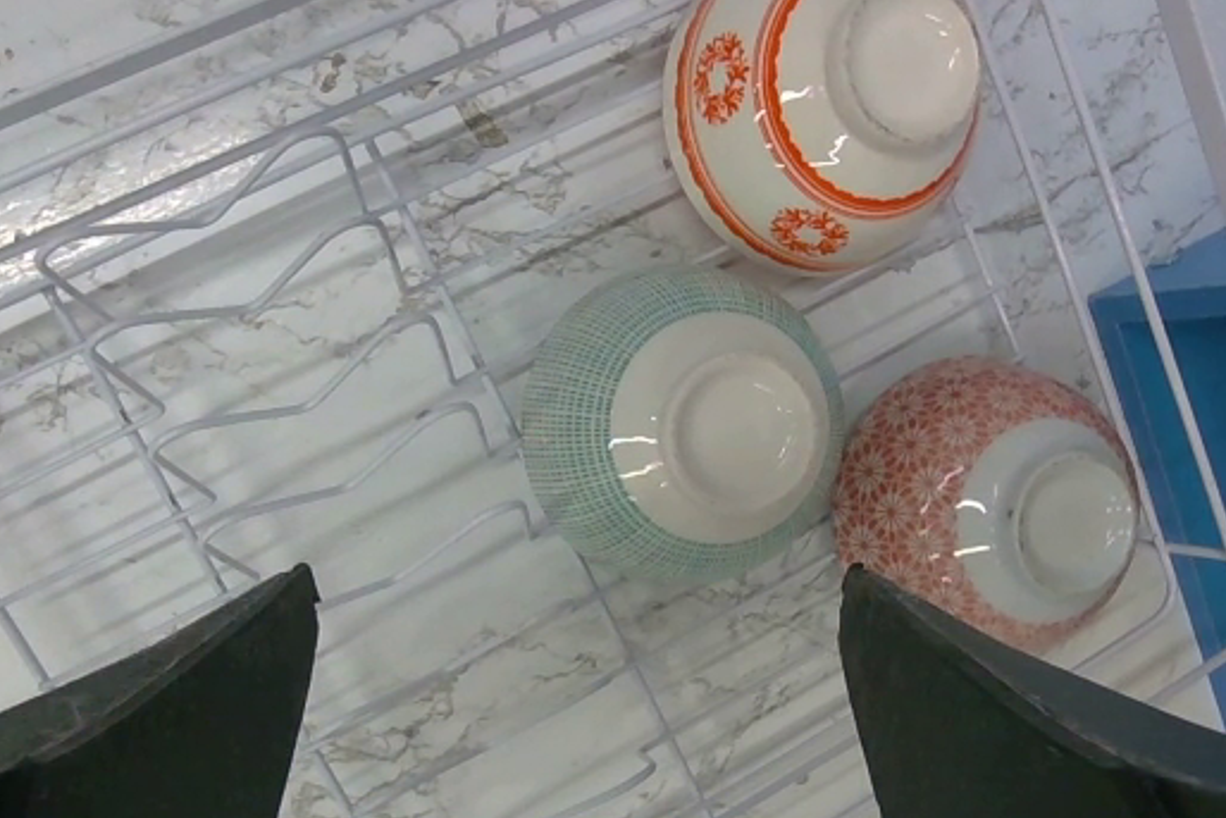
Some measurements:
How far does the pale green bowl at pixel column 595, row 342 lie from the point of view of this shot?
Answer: 0.289 meters
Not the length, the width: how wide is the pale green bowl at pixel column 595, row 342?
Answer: 0.103 meters
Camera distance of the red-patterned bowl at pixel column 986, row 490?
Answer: 0.306 meters
